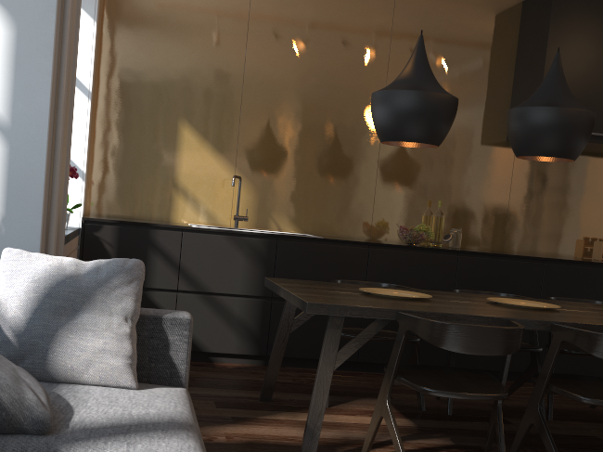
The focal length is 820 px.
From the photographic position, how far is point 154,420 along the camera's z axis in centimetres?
222

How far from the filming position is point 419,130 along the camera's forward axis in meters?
3.85

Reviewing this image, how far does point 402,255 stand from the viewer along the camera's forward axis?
5597 mm

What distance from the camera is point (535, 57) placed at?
615cm

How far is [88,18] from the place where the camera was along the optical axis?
5.35 meters

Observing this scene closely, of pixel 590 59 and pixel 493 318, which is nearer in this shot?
pixel 493 318

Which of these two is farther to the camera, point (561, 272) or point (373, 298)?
point (561, 272)

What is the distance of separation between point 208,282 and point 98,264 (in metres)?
2.65

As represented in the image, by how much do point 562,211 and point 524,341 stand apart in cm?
130

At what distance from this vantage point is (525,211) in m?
6.53

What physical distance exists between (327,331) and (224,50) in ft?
10.3

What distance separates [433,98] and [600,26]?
2836mm

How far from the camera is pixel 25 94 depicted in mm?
3031

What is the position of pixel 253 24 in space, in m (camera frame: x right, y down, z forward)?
(-0.35, -1.45, 6.04)

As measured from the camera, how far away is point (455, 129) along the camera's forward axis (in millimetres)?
6385

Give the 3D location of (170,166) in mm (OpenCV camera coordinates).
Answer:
(-955, -431, 5956)

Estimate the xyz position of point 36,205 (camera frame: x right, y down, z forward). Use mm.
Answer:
(-999, -78, 3050)

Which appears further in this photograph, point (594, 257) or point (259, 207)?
point (594, 257)

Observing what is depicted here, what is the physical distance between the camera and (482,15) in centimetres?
640

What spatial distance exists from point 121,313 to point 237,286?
9.06 ft

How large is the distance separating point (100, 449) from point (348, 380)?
347 cm

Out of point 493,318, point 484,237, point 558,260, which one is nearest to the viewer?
point 493,318

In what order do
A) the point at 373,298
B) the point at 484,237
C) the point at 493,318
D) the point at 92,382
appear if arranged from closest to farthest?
the point at 92,382 → the point at 493,318 → the point at 373,298 → the point at 484,237
